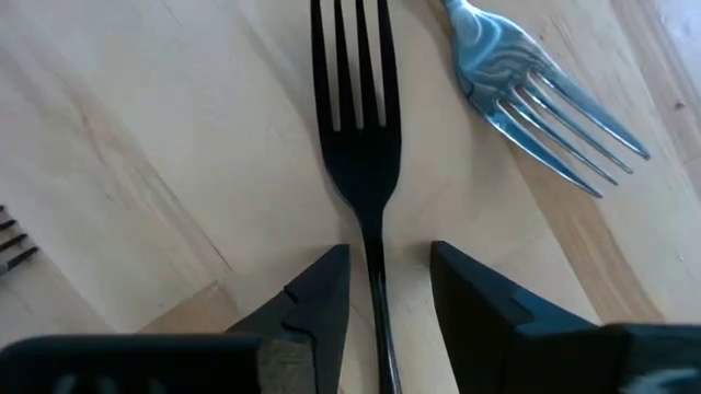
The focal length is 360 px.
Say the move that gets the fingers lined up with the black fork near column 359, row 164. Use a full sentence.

Centering the claw on the black fork near column 359, row 164 means moving it 10 millimetres to the left and 28 millimetres up.

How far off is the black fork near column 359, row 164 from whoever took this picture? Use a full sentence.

The distance from the camera to the black fork near column 359, row 164 is 106 millimetres.

